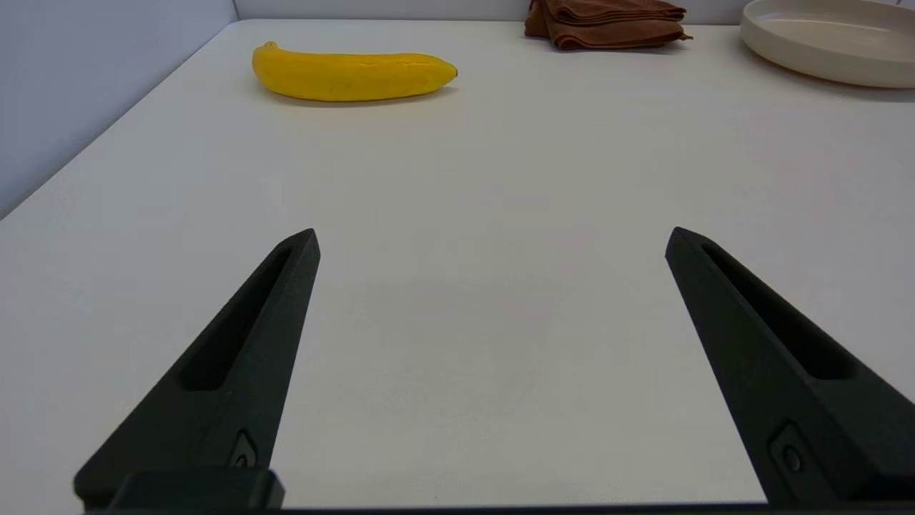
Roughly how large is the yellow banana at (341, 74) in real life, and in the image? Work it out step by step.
Physical size: about 17.0 cm
Endpoints: (253, 67), (446, 83)
Apparent size = sqrt((446 - 253)^2 + (83 - 67)^2) = 194 px
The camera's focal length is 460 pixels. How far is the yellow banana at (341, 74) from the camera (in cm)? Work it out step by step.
Depth = focal length * physical size / apparent size = 460 * 17.0 / 194 = 40.3 cm
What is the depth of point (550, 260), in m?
0.253
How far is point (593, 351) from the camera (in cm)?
20.8
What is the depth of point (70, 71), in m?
0.340
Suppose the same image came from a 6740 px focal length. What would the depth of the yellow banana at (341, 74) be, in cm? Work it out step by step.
Depth = focal length * physical size / apparent size = 6740 * 17.0 / 194 = 590.6 cm
